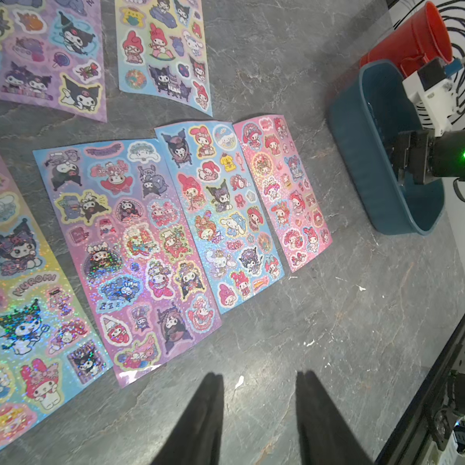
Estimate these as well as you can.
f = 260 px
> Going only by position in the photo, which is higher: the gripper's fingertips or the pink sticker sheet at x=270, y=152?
The pink sticker sheet at x=270, y=152 is higher in the photo.
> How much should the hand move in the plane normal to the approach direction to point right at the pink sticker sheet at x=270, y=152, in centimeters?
Shift 1.4 centimeters right and 3.2 centimeters up.
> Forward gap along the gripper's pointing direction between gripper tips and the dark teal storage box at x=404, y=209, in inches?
10.7 inches from the fingertips.
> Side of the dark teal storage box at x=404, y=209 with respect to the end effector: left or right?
Easy: right.
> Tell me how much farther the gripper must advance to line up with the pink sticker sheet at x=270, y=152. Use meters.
About 0.249 meters, forward only.
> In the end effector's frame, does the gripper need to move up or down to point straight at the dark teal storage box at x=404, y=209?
The gripper should go down.
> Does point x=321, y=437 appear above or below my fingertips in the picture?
In the picture, point x=321, y=437 is below the fingertips.
